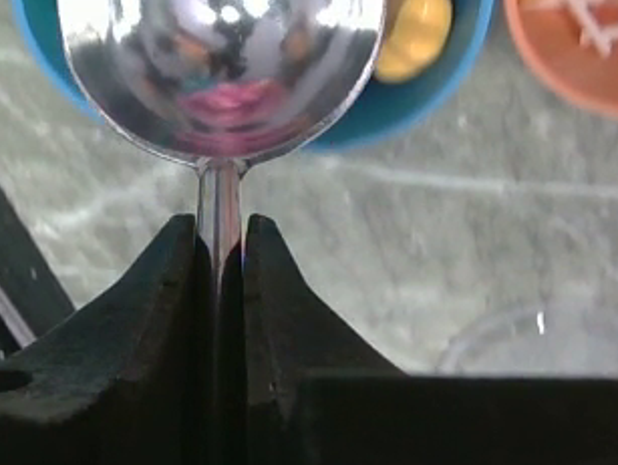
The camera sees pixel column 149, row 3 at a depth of 4.9 inches.
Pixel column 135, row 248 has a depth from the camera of 10.6 inches.
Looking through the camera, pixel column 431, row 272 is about 10.9 inches away.
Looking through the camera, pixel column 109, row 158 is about 9.6 inches away.
